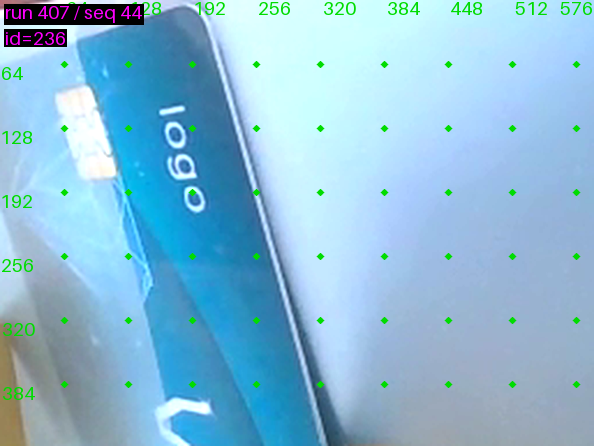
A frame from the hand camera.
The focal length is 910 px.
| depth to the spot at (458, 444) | 8.6 centimeters |
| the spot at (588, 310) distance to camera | 7.0 centimeters |
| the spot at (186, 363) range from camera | 10.7 centimeters |
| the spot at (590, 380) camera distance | 7.3 centimeters |
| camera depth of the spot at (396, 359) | 8.7 centimeters |
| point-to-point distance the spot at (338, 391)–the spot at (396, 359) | 1.0 centimeters |
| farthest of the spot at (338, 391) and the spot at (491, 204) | the spot at (338, 391) |
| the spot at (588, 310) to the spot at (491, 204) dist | 1.1 centimeters |
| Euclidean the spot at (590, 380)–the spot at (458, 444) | 1.8 centimeters |
